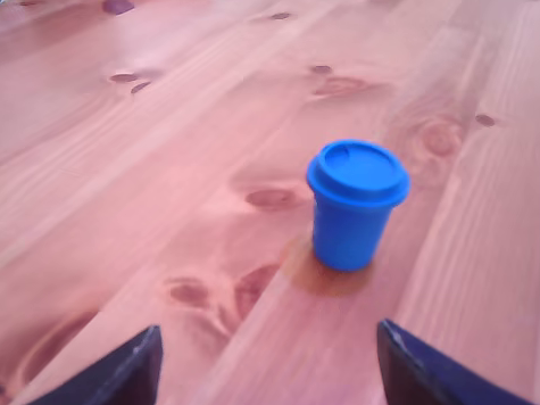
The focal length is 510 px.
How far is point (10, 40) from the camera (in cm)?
36.4
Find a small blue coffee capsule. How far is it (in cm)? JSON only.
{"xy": [357, 207], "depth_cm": 17.3}
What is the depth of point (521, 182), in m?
0.25
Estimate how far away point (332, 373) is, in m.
0.17
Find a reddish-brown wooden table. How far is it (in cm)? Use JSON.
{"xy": [51, 153], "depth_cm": 25.7}
